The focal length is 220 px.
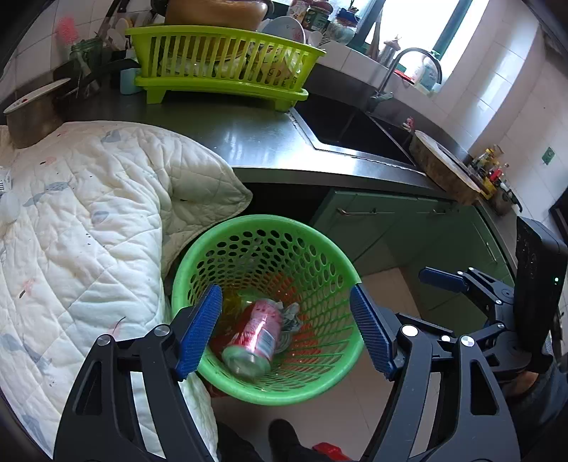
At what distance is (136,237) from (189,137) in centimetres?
20.1

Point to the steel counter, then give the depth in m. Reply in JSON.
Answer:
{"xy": [249, 135], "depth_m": 0.358}

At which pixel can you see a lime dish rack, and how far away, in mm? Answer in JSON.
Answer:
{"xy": [220, 68], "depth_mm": 331}

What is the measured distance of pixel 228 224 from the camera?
0.303 metres

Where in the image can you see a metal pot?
[32, 117]

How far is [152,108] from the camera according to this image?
12.89 inches

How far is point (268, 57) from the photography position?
0.343 meters

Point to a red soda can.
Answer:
[254,332]

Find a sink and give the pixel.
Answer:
(355, 124)

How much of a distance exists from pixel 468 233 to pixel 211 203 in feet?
3.960

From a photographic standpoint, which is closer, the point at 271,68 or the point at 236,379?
the point at 236,379

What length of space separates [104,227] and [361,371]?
3.741ft

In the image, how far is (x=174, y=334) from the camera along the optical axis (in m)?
0.068

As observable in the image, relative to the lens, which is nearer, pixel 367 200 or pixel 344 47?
pixel 367 200

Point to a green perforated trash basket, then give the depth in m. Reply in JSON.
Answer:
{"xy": [330, 256], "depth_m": 0.349}

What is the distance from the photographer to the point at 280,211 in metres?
0.448

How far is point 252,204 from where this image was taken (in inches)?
16.07

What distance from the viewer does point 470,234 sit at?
85.0 cm

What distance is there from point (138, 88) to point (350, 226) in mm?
652

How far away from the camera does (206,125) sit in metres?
0.337

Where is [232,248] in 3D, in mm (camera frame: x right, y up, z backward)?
(-85, -30, -340)

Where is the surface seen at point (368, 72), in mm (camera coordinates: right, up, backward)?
(340, 650, -685)

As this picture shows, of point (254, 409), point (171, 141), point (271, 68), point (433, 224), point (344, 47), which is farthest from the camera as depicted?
point (433, 224)
